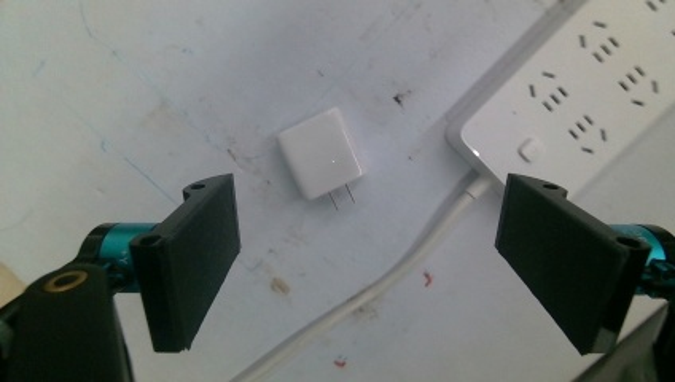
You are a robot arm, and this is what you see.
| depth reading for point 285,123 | 248 mm |
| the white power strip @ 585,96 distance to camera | 218 mm |
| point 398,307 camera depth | 266 mm |
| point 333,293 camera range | 264 mm |
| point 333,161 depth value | 228 mm |
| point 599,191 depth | 254 mm |
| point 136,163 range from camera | 251 mm |
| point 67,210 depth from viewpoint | 256 mm |
